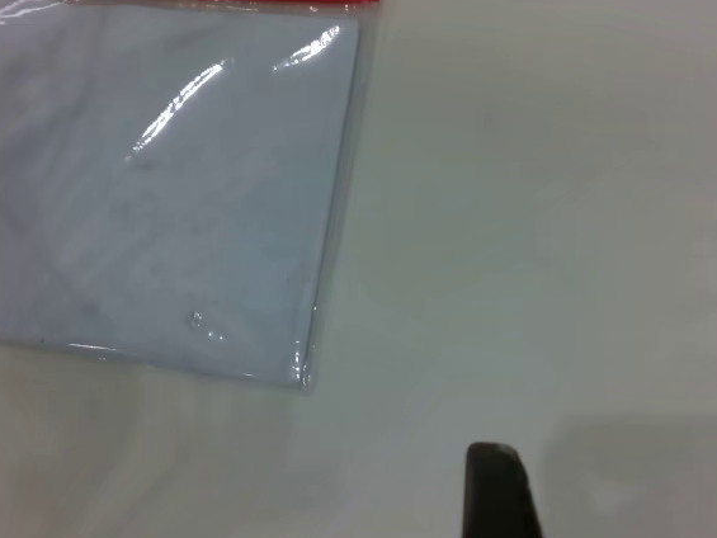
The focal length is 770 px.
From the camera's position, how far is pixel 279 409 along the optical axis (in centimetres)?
41.9

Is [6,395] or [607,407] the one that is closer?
[607,407]

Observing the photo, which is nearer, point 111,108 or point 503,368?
point 503,368

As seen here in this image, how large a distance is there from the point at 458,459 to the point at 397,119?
0.627 ft

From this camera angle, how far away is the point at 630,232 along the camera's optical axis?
1.324 ft

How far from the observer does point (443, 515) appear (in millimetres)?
391

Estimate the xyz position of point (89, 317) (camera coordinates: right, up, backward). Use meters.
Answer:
(-0.157, -0.029, -0.452)

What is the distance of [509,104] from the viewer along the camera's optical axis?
431 mm

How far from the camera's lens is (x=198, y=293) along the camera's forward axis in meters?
0.442

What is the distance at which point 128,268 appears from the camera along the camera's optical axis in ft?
1.488

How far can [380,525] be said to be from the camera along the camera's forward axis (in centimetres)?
39.5

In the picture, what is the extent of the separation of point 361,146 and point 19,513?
283mm

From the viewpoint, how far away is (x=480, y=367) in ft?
1.323

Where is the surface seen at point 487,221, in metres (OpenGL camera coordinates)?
(0.070, 0.026, -0.419)

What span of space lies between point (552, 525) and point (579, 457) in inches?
1.42

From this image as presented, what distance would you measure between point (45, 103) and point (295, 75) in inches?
6.36

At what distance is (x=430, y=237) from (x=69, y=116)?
0.240 metres

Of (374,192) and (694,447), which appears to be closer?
(694,447)

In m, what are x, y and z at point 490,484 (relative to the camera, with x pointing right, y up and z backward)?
(0.019, -0.030, -0.108)

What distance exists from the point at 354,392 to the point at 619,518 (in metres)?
0.145

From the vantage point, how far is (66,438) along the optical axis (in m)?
0.439
